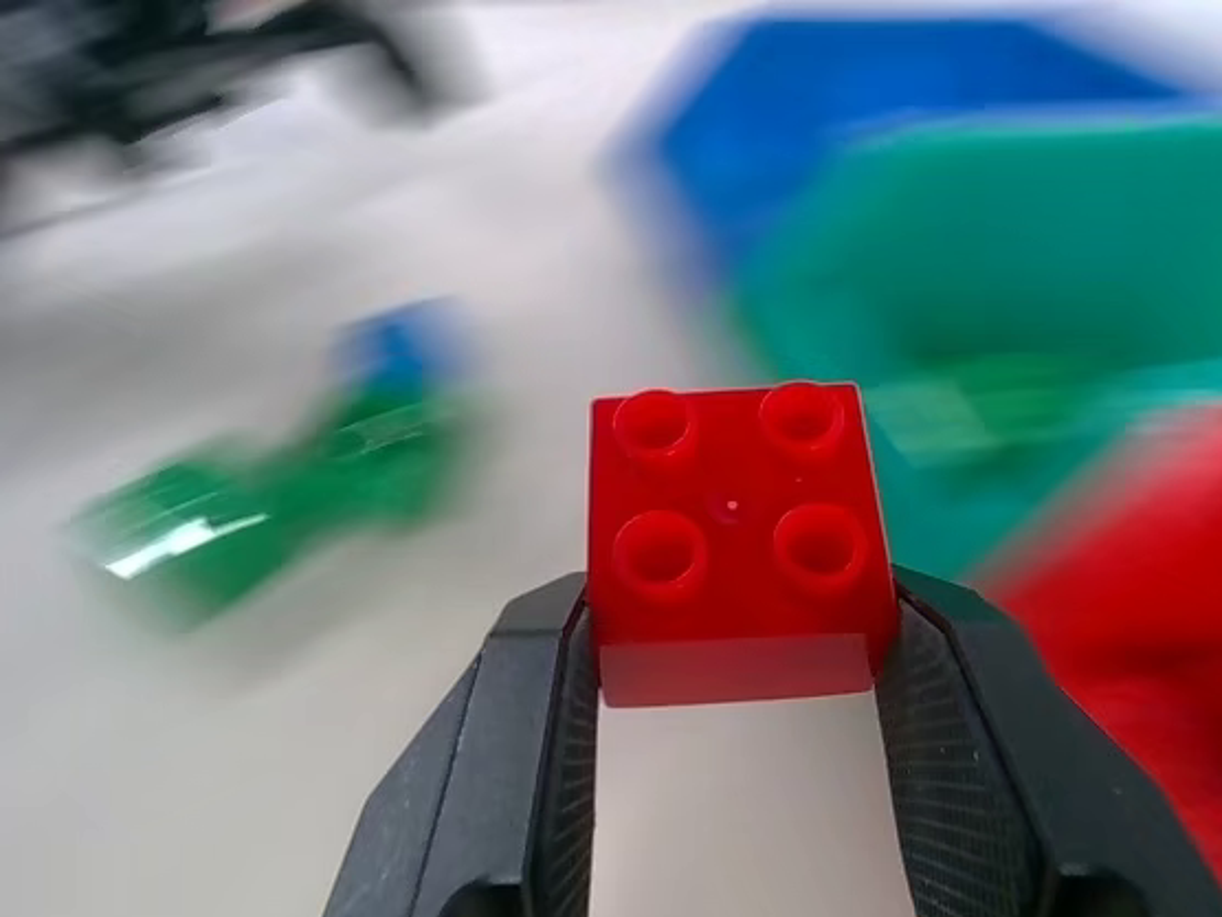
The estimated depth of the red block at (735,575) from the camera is 8.9 cm.
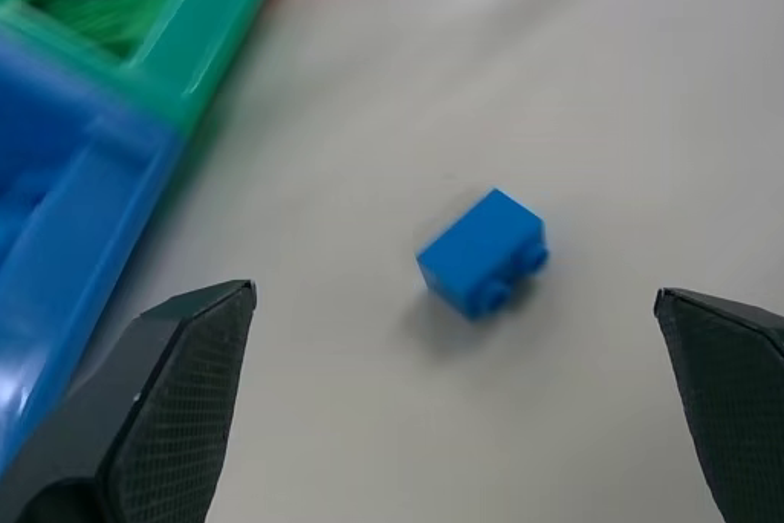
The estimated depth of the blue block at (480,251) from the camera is 17.0 cm.
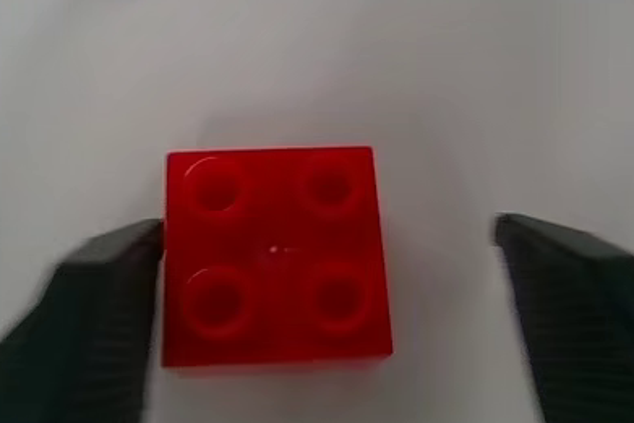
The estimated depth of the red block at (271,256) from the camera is 9.0 cm.
